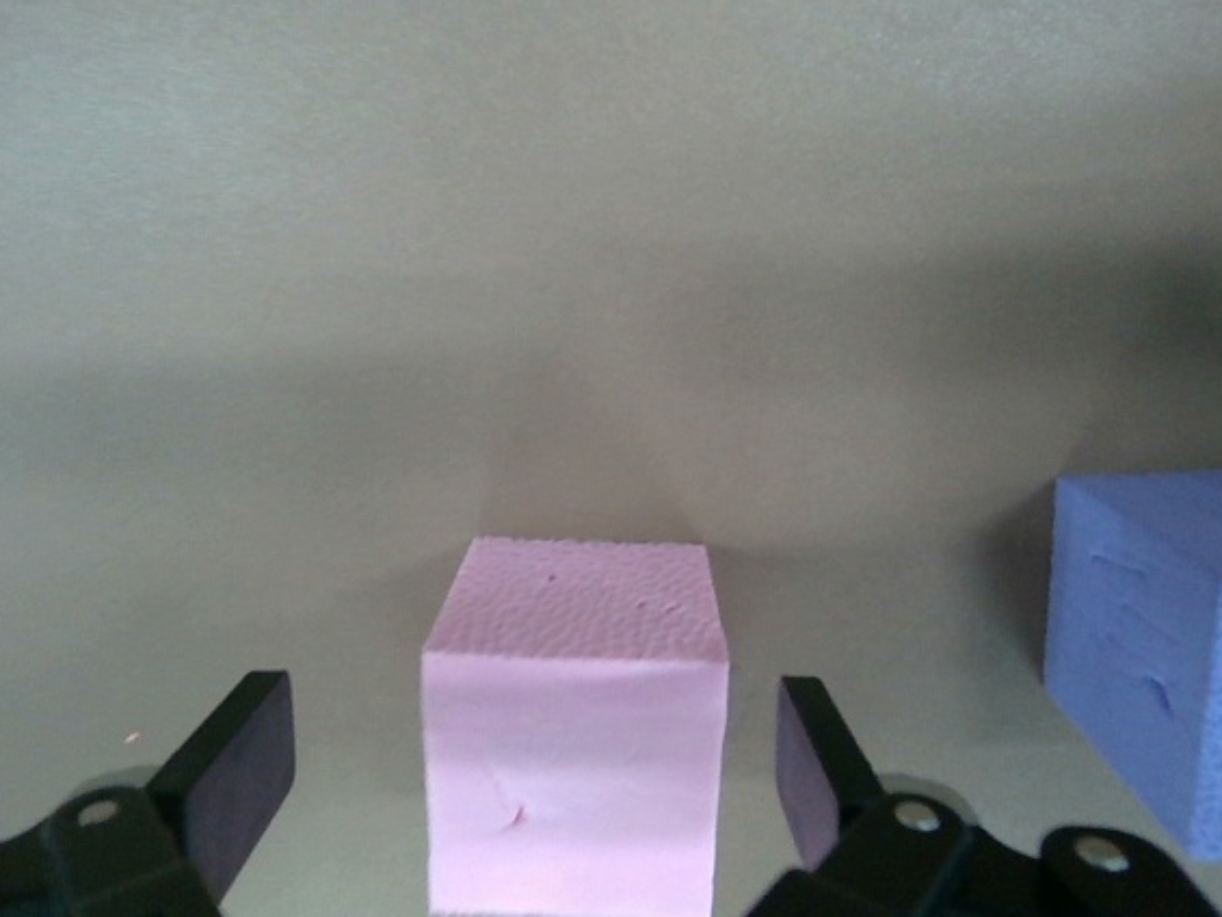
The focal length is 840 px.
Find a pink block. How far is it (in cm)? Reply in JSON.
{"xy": [576, 656], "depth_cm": 15.8}
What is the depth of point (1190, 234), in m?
0.188
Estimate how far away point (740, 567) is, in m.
0.214
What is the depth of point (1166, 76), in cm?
18.0
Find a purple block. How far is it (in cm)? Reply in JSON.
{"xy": [1158, 636], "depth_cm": 16.6}
